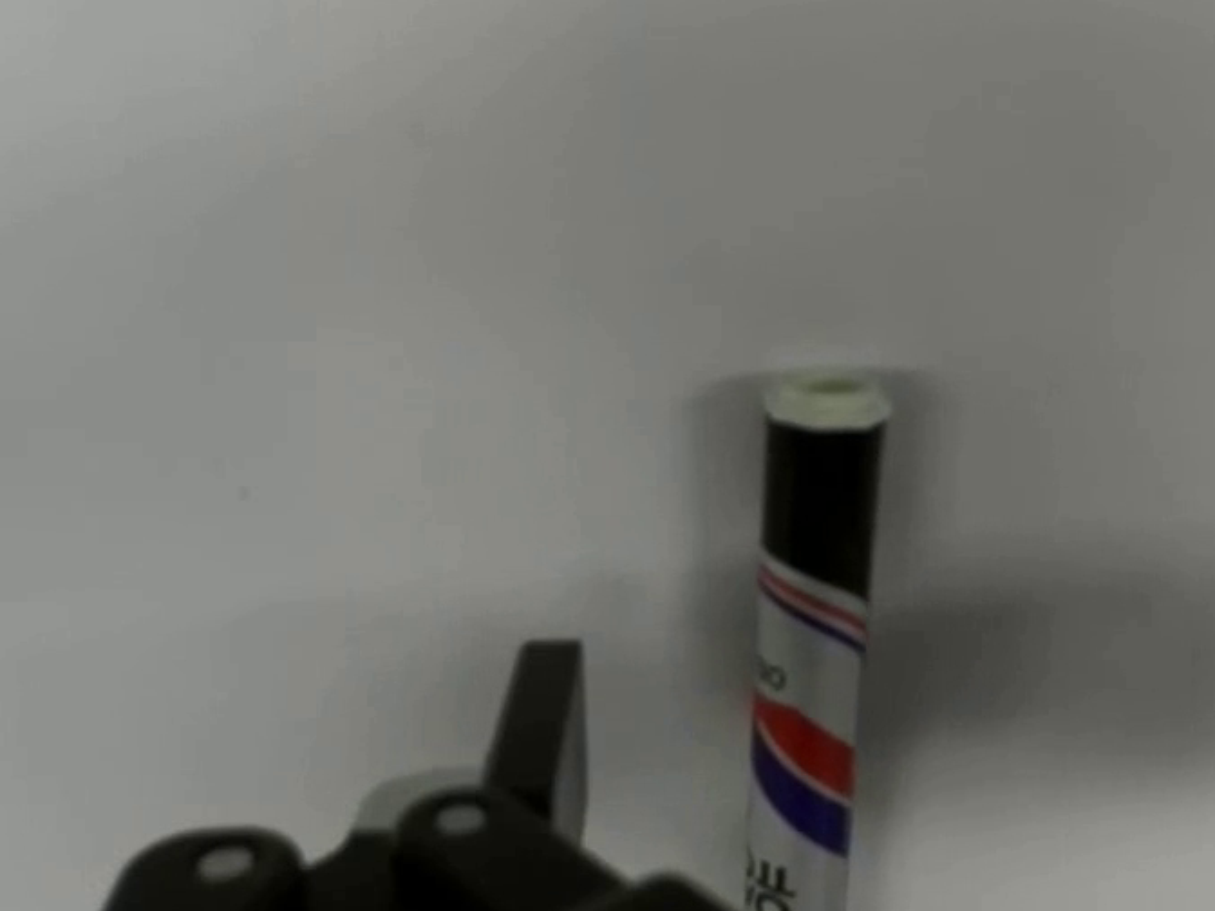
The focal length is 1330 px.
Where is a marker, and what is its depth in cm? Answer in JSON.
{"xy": [825, 405], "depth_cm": 16.8}
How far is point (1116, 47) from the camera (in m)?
0.165
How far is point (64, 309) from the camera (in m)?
0.174
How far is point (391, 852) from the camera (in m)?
0.114
